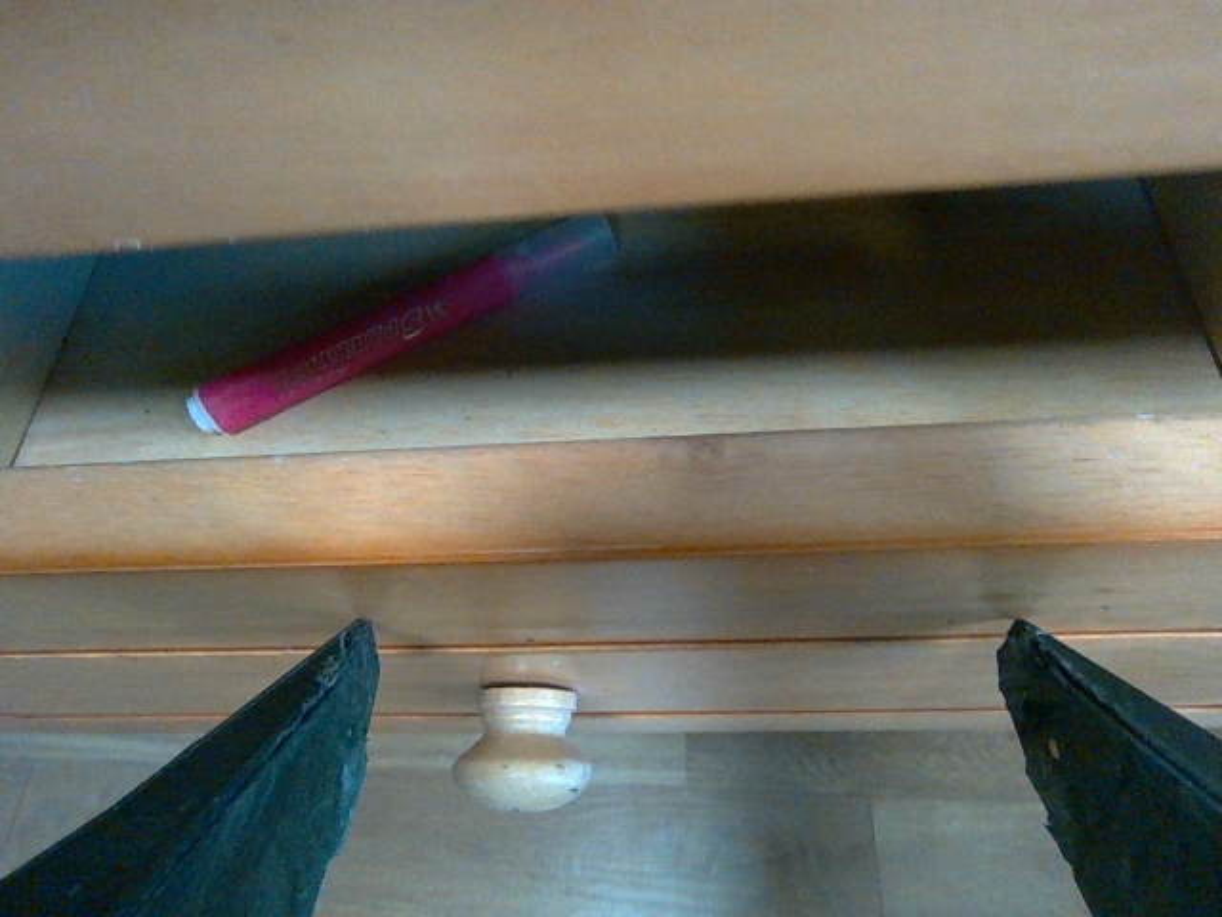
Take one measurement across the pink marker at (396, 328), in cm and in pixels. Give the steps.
Physical size ≈ 12.7 cm
Edge pixels: (193, 421), (612, 230)
Size in pixels = √((612 - 193)² + (421 - 230)²) = 460 px
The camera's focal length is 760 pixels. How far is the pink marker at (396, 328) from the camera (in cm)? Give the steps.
Depth = focal length × physical size / size in pixels = 760 × 12.7 / 460 = 21.0 cm
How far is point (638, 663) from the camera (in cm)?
12.2
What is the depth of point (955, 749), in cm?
42.8
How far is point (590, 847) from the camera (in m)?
0.429
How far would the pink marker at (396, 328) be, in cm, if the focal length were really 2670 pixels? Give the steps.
Depth = focal length × physical size / size in pixels = 2670 × 12.7 / 460 = 73.7 cm
